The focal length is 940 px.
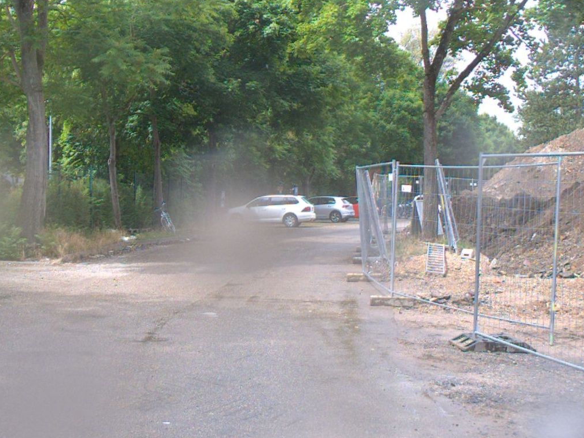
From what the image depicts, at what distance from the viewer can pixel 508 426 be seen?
6.74m

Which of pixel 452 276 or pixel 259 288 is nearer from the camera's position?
pixel 259 288

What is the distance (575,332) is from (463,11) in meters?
13.0

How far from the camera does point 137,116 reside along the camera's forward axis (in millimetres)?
33191

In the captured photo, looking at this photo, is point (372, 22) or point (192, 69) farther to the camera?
point (192, 69)

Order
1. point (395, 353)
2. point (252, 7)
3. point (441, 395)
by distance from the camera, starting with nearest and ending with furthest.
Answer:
point (441, 395), point (395, 353), point (252, 7)

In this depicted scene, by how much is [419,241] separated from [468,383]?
13.4 metres

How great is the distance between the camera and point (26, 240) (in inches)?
788

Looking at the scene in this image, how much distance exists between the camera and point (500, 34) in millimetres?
20809

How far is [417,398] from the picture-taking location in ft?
24.6

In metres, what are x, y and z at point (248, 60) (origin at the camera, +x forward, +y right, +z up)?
(32.34, -1.53, 5.23)

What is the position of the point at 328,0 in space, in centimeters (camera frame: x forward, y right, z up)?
(2206, 84, 488)

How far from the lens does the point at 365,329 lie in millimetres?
11092

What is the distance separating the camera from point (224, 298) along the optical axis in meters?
14.3

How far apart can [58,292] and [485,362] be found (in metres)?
7.73

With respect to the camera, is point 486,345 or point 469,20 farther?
point 469,20

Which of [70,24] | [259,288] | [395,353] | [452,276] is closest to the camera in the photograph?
[395,353]

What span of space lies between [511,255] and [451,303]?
8094 mm

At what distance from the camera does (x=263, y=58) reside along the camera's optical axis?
3177cm

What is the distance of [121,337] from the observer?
1031 cm

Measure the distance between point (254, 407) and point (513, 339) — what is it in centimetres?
388

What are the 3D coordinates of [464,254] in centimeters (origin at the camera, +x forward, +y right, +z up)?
(1981, 357, -71)

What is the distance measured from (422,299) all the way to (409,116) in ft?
188
